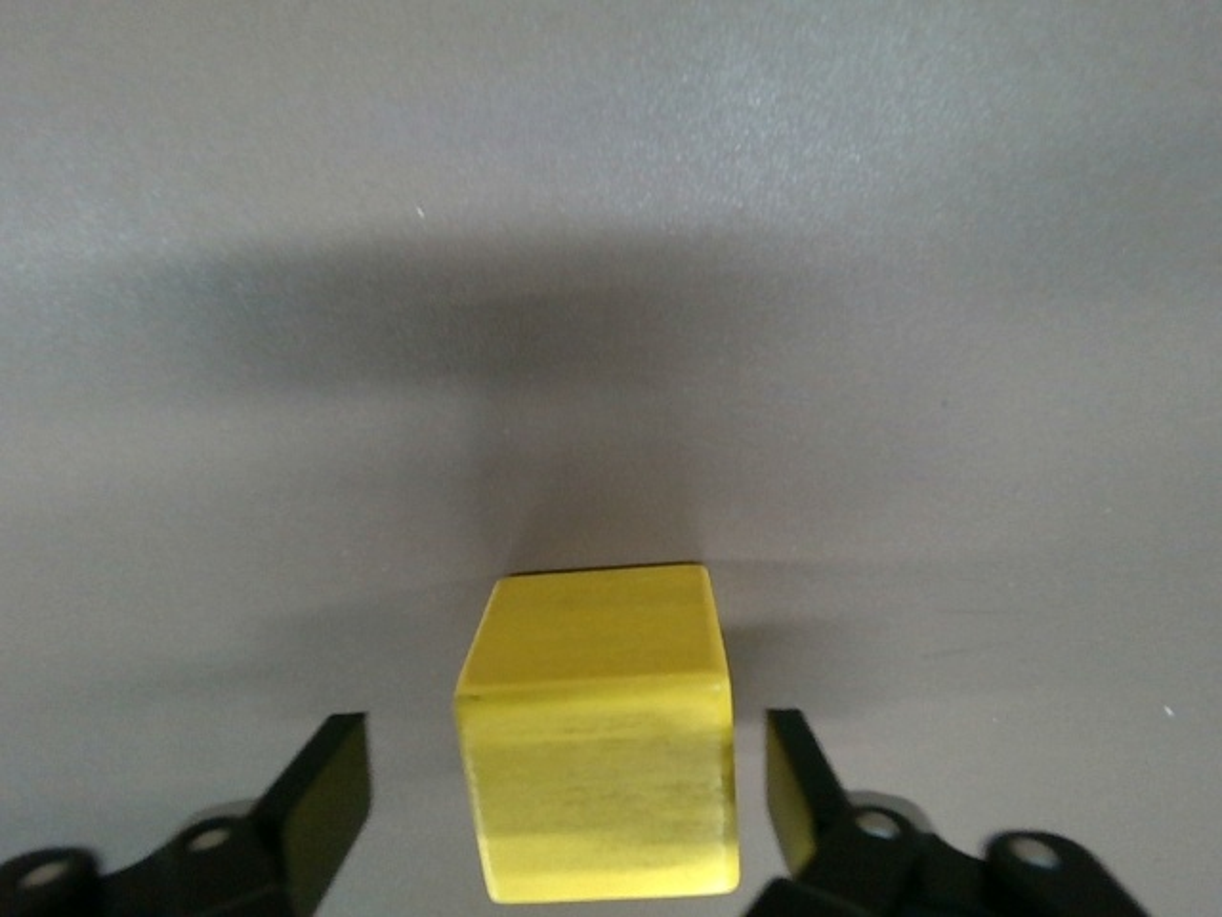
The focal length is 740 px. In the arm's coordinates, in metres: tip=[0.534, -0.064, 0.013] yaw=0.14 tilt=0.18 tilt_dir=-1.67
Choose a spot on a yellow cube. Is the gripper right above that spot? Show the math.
Yellow cube: at (592, 698)
Spot straight below the gripper: (567, 730)
Offset right in the picture ≈ 0.008 m
Offset up in the picture ≈ 0.026 m
Picture right, in the arm's axes = (cos(yaw), sin(yaw)) = (cos(0.14), sin(0.14)) = (0.990, 0.140)
Picture up, in the arm's axes = (-sin(yaw), cos(yaw)) = (-0.140, 0.990)
Move = offset right × picture right + offset up × picture up = 0.008 × (0.990, 0.140) + 0.026 × (-0.140, 0.990) = (0.004, 0.027) m
Goal = tip + move = (0.534, -0.064) + (0.004, 0.027) = (0.538, -0.037) m
Length of the move = √(0.004² + 0.027²) = 0.027 m
Lined up (within 0.02 m)? 0.027 ≥ 0.02, so no
